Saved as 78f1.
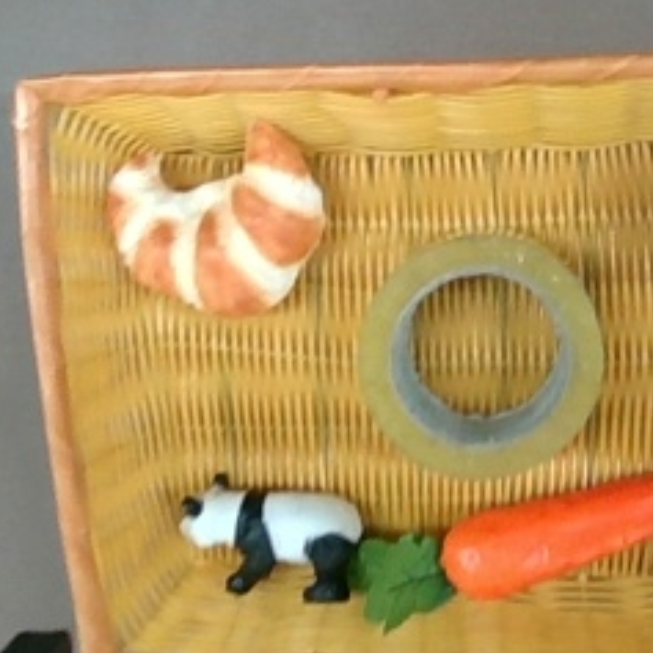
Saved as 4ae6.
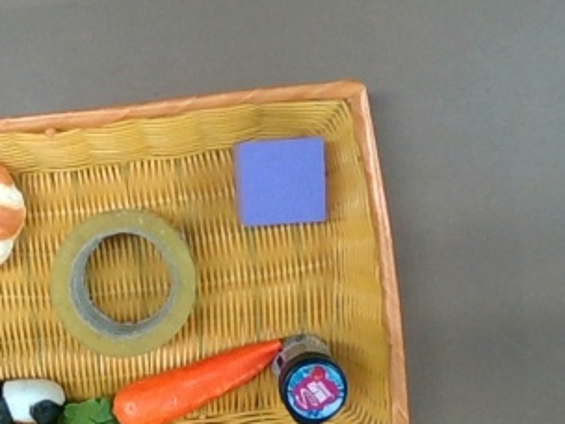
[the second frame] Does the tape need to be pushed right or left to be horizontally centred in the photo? Right.
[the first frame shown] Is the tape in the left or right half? Right.
